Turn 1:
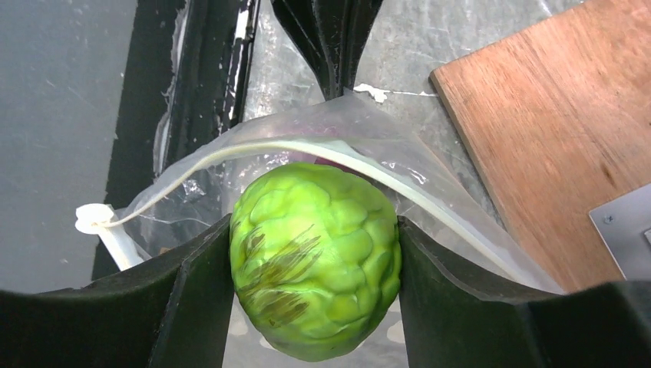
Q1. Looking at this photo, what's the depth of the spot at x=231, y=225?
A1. 12.2 cm

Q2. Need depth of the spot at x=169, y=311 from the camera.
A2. 7.8 cm

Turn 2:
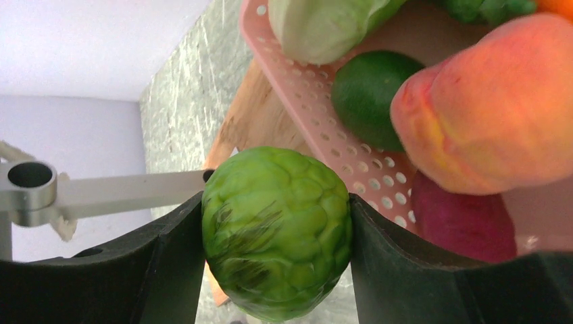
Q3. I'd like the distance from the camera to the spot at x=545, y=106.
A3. 10.0 cm

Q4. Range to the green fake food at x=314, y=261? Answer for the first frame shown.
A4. 10.1 cm

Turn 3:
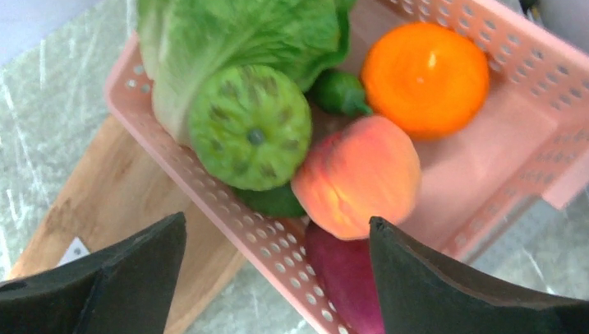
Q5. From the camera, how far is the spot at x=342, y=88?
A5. 23.5 cm

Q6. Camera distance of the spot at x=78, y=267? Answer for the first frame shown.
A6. 31.6 cm

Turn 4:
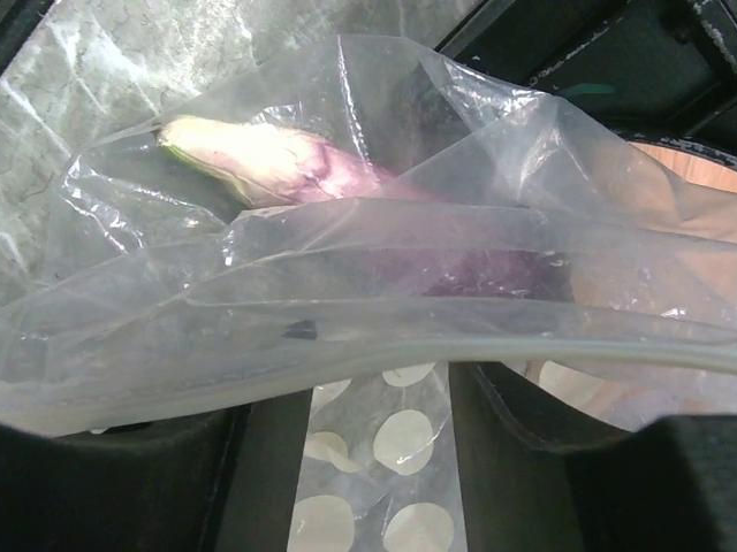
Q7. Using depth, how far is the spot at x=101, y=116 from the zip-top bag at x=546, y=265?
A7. 12.4 cm

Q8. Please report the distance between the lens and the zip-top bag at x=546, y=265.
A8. 12.7 cm

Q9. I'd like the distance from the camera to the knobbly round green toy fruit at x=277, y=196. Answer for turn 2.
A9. 10.5 cm

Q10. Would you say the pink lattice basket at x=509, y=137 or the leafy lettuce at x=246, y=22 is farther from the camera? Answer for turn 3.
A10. The pink lattice basket

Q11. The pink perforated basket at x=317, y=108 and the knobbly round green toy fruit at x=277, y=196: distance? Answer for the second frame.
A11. 13.6 cm

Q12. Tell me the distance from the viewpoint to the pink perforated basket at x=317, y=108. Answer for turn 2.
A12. 22.8 cm

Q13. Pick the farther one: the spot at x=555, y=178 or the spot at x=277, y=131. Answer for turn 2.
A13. The spot at x=277, y=131

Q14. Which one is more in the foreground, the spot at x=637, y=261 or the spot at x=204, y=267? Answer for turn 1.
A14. The spot at x=204, y=267

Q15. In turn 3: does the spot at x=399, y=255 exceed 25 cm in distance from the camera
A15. No

